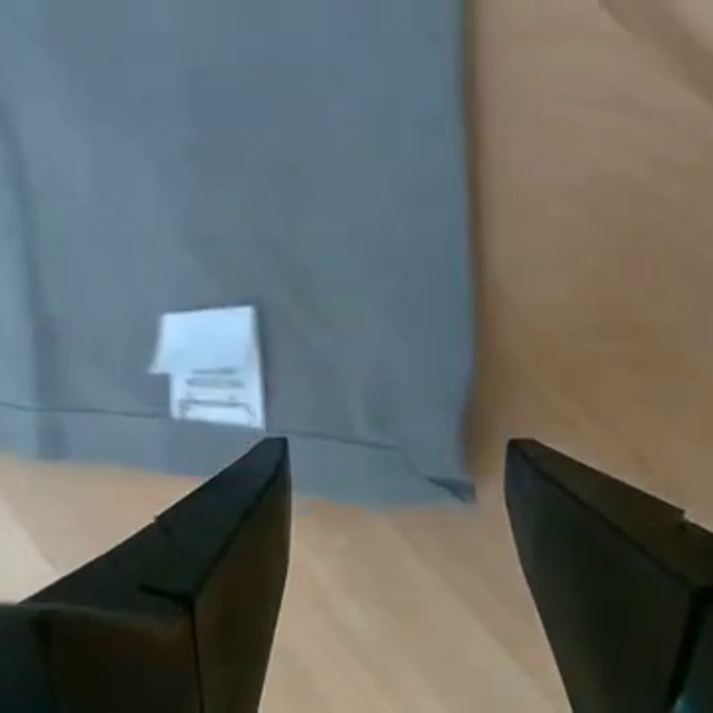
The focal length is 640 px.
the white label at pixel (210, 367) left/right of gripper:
left
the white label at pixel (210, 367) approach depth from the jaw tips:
1.5 inches
